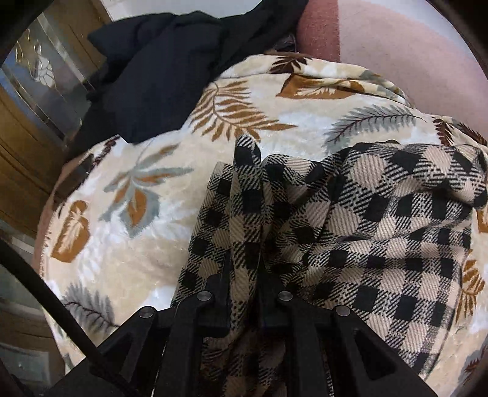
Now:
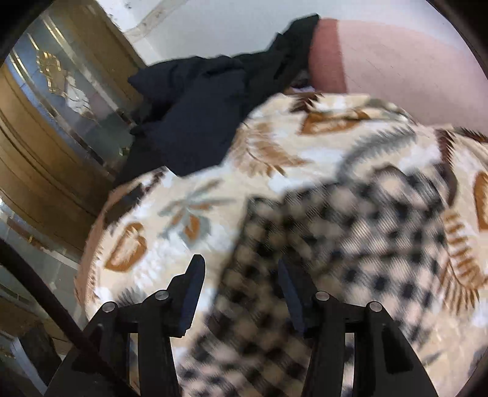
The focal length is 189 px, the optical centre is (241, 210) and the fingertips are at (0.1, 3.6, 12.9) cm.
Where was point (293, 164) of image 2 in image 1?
[269, 126]
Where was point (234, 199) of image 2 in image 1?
[190, 167]
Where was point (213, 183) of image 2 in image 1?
[166, 150]
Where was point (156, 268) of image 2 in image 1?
[98, 258]
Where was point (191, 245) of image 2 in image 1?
[133, 230]
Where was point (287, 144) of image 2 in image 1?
[263, 105]
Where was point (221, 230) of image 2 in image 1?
[171, 208]
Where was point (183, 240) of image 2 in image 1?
[124, 223]
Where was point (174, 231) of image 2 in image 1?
[116, 211]
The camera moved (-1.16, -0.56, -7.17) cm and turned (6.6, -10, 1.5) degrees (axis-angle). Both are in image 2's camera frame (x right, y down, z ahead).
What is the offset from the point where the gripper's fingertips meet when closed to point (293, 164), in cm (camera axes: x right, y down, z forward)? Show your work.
Match in image 1: (269, 126)
Lens distortion: too large to triangulate
Depth ~ 29.5 cm
Right of the camera ~ 8.7 cm
Down from the camera ~ -7.6 cm
Offset = (right, down, depth) - fingertips = (8.7, -7.6, 29.5) - (0.1, 3.6, 12.9) = (8.6, -11.2, 16.6) cm
Is that point where the fingertips would close? no
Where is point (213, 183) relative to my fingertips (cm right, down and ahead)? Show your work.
Match in image 1: (166, 150)
Lens distortion: too large to triangulate
Depth ~ 33.1 cm
Right of the camera = (x - centre x) * depth / focal length = (213 - 241) * 33.1 / 189 = -4.9 cm
Down from the camera = (y - centre y) * depth / focal length = (183 - 210) * 33.1 / 189 = -4.7 cm
Offset = (right, down, depth) - fingertips = (-4.9, -4.7, 33.1) - (0.1, 3.6, 12.9) = (-5.0, -8.3, 20.2) cm
Is that point where the fingertips would close? no
